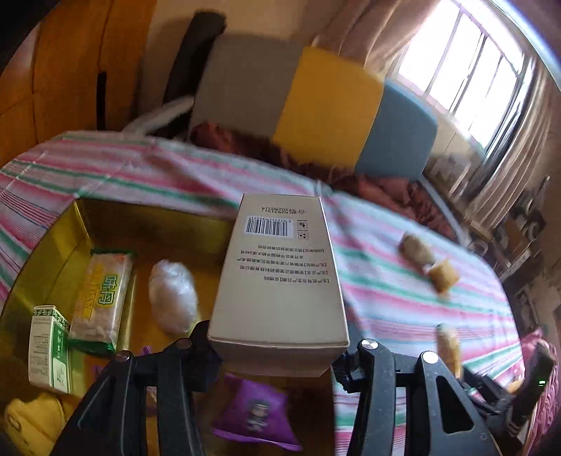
Given point <184, 179> and the barcode at <269, 227>, return the one farther from the camera.
Answer: point <184, 179>
Given point <251, 76> and point <375, 142>, return the one farther from the camera.
Answer: point <375, 142>
Given the purple pouch at <255, 410> and point <227, 135>, return the one farther from the camera.
Answer: point <227, 135>
Given the Weidan snack pack at <102, 298> and point <346, 213>, return the one farther from the camera.
Answer: point <346, 213>
What's the range from the camera to point <250, 299> (millimetres)? Roughly is fine. Digits only.
Answer: 85
How far from the camera would you say point <236, 294> is (millimetres)? Roughly is fine. Digits only.
Answer: 87
